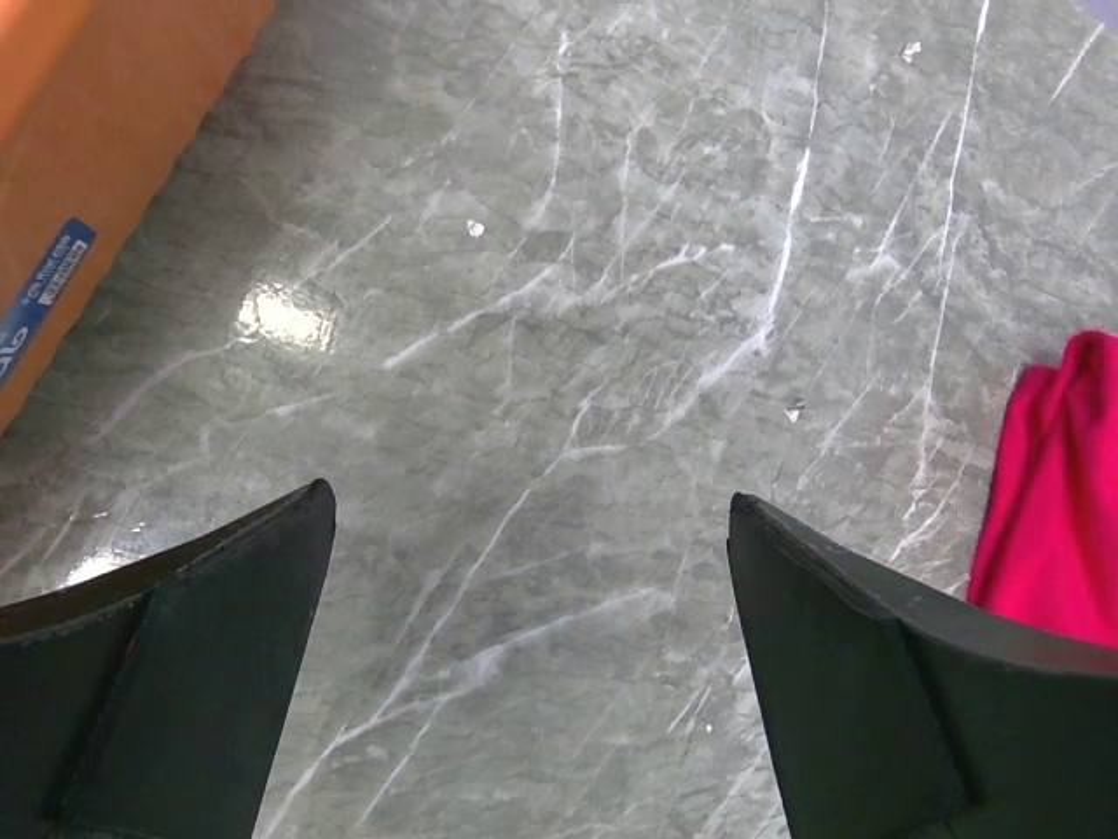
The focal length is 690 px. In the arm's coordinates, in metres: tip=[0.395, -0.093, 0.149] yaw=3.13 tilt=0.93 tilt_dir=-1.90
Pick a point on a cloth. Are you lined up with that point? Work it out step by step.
Cloth: at (1045, 560)
Where the gripper would land if lowered vertically: (415, 462)
Error right in the picture ~ 0.319 m
Error up in the picture ~ -0.054 m
Picture right, in the arm's axes = (cos(yaw), sin(yaw)) = (cos(3.13), sin(3.13)) = (-1.000, 0.012)
Picture up, in the arm's axes = (-sin(yaw), cos(yaw)) = (-0.012, -1.000)
Move = error right * picture right + error up * picture up = 0.319 * (-1.000, 0.012) + (-0.054) * (-0.012, -1.000) = (-0.318, 0.058) m
Goal = tip + move = (0.395, -0.093) + (-0.318, 0.058) = (0.077, -0.035) m
Distance to move = sqrt((-0.318)**2 + 0.058**2) = 0.323 m
Lined up (within 0.02 m)? 0.323 >= 0.02, so no
